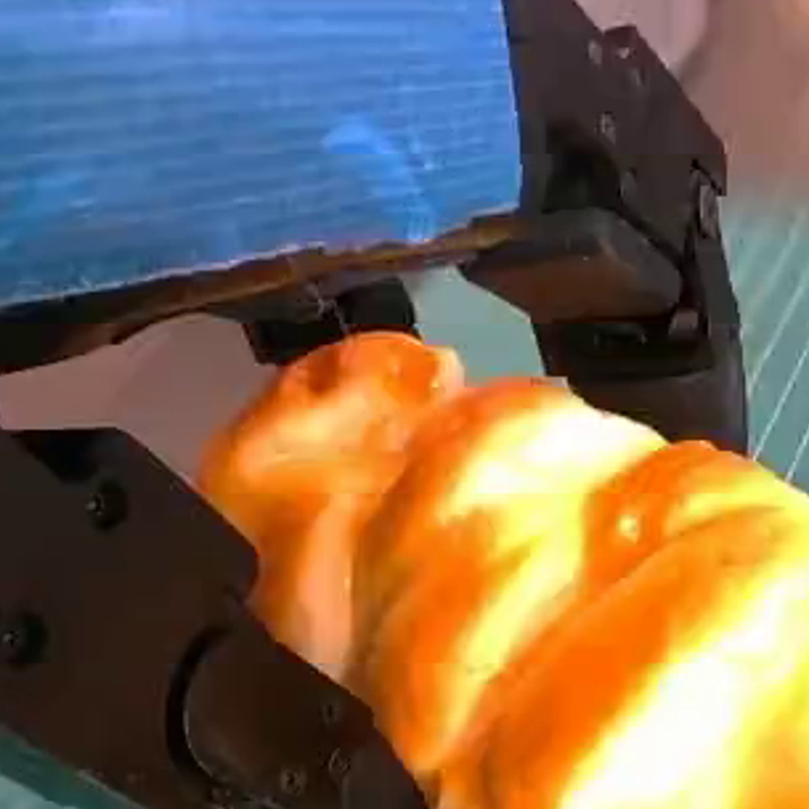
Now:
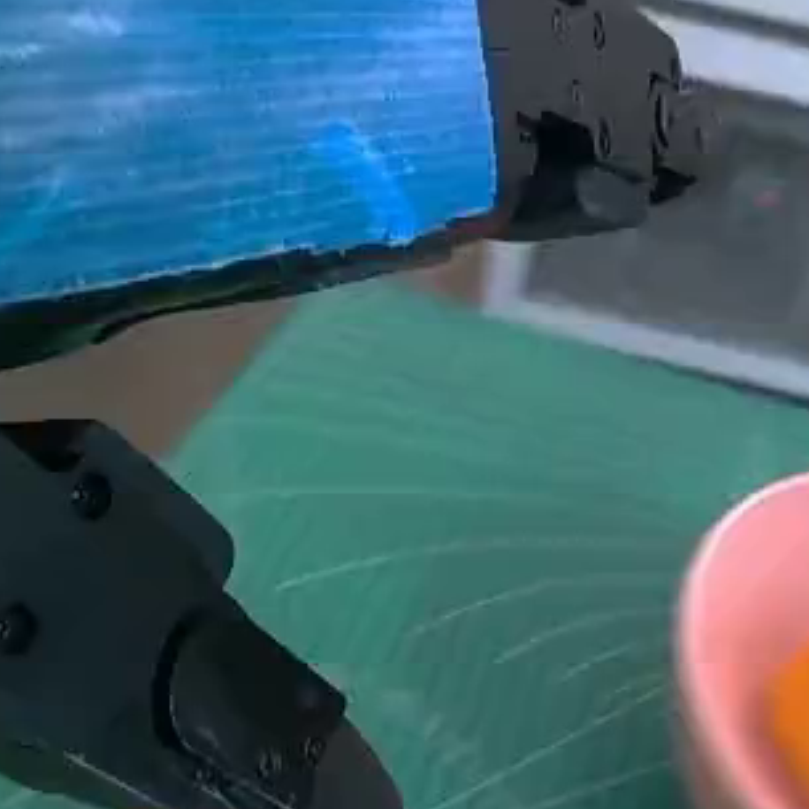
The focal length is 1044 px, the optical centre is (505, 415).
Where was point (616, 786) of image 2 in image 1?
out of view
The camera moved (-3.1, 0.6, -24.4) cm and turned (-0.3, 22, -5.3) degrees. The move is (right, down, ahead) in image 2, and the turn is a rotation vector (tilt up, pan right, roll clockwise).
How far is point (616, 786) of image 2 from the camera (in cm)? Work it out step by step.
In image 1: out of view, so can't triangulate
Estimated depth: about 37.9 cm
